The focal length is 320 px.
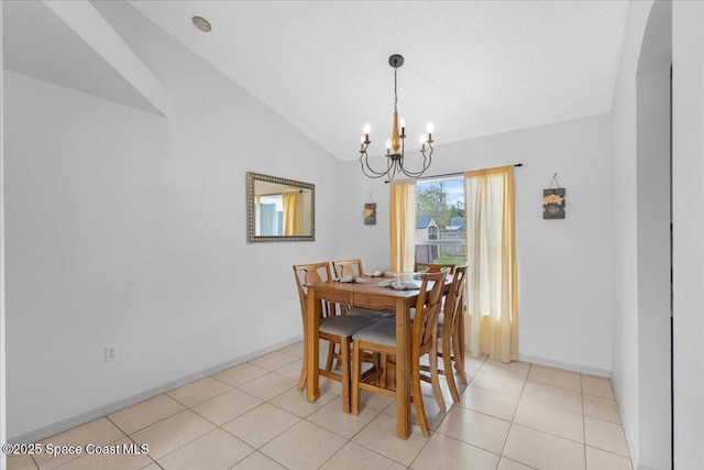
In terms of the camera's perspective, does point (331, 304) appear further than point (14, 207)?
Yes

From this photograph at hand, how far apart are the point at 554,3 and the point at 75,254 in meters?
3.45

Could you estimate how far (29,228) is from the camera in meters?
1.99

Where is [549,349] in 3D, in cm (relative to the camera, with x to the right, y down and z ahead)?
(190, 110, 307)

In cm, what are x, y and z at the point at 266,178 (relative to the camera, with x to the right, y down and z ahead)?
(-93, -61, 347)

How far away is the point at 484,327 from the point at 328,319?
1.80 m

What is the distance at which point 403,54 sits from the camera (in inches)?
97.0

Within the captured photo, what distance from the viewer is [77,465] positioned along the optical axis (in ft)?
5.90

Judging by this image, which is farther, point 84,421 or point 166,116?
point 166,116

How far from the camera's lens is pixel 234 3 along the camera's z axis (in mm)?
2291

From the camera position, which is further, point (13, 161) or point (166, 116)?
point (166, 116)

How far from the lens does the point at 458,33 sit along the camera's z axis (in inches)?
86.4

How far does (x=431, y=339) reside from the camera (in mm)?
2324

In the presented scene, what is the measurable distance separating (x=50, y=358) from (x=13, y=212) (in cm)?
95

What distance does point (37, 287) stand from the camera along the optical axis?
79.7 inches

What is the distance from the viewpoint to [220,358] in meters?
3.05

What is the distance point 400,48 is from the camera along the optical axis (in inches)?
95.0

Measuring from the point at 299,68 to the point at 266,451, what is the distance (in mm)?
2926

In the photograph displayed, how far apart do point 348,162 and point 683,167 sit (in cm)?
382

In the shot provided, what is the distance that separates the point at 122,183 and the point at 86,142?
0.33 meters

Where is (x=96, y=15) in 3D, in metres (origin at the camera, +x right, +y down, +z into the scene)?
(-1.44, -1.23, 1.80)

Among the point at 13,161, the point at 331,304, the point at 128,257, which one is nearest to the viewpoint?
the point at 13,161

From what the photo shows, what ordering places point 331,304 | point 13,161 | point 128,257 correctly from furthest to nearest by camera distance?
1. point 331,304
2. point 128,257
3. point 13,161
